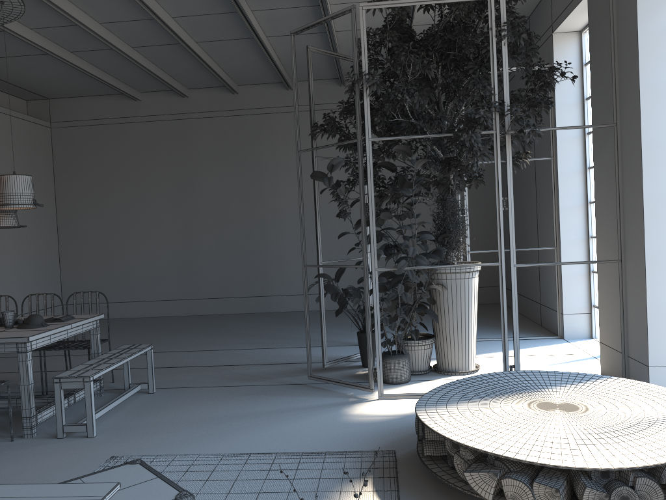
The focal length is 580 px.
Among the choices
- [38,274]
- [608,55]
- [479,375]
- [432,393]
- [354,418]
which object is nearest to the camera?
[432,393]

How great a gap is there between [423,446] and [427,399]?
0.47 metres

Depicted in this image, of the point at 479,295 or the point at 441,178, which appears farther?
the point at 479,295

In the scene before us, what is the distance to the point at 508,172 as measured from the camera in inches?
192

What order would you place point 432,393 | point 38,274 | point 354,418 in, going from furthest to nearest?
point 38,274, point 354,418, point 432,393

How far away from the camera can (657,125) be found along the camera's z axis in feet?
14.5

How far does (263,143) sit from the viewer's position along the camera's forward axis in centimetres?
1091

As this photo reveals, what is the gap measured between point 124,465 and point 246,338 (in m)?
5.30

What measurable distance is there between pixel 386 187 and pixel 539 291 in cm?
347

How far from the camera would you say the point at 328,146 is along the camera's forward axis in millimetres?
5248

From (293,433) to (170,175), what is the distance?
7.86m

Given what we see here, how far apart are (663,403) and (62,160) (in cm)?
1097

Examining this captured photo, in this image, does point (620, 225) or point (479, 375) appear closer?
point (479, 375)

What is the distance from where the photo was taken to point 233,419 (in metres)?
4.68

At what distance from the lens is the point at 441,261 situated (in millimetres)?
5815

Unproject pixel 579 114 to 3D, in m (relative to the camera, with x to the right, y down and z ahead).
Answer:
(3.01, -1.66, 7.06)

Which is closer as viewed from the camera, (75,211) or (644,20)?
(644,20)

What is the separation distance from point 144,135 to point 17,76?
2.31 meters

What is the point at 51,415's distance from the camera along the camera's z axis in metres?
4.74

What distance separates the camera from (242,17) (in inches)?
280

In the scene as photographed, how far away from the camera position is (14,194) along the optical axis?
5044 mm

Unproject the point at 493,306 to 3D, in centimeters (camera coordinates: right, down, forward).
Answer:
(289, 101, 1034)

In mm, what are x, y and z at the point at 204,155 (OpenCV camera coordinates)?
(-2452, -1806, 11009)
